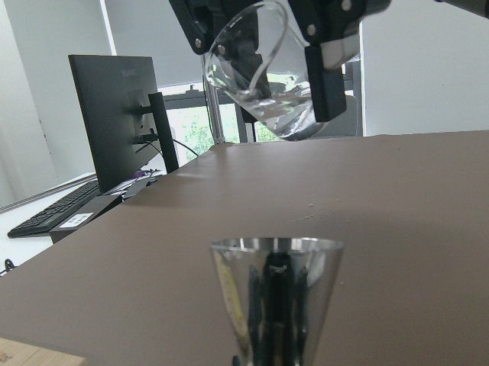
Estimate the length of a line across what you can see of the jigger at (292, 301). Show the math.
True span ≈ 4.0 cm
Endpoints: (225, 301), (329, 301)
Apparent span = 329 − 225 = 104 px
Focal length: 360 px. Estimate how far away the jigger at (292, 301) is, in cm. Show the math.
Distance from the camera = focal length × true span / apparent span = 360 × 4.0 / 104 = 13.8 cm
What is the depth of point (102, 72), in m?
0.873
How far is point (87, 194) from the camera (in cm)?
121.5
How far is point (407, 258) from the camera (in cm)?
48.0
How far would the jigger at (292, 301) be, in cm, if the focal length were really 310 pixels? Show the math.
Distance from the camera = focal length × true span / apparent span = 310 × 4.0 / 104 = 11.9 cm
